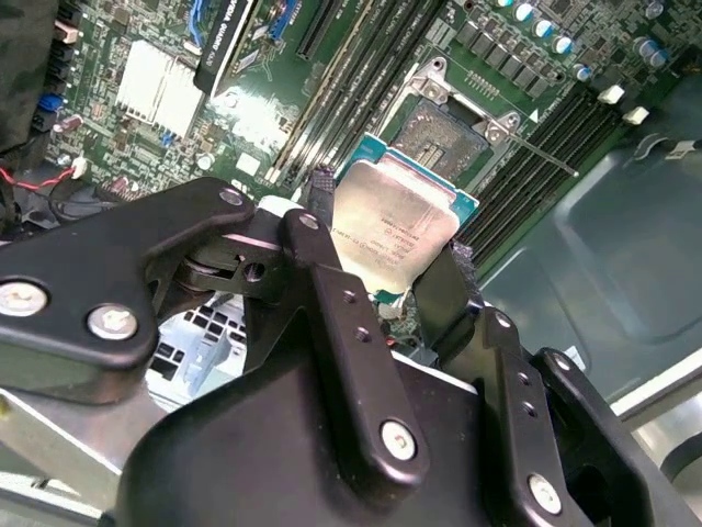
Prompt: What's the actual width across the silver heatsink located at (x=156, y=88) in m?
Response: Roughly 0.044 m.

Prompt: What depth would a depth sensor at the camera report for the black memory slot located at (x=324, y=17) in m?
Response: Roughly 0.235 m.

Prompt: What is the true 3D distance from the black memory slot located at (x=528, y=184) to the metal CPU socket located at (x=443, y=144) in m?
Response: Roughly 0.062 m.

